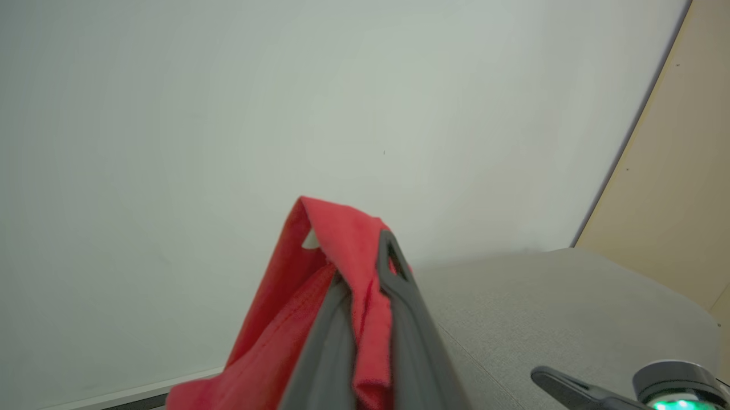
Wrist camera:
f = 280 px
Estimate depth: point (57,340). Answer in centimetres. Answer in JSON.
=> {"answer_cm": 41.9}
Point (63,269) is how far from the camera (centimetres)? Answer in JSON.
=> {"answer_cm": 39.3}
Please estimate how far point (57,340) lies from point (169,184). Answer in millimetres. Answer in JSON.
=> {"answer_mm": 317}
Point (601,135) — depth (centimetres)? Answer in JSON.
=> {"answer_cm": 104.2}
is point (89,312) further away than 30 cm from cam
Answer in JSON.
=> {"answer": true}
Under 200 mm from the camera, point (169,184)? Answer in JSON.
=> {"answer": false}
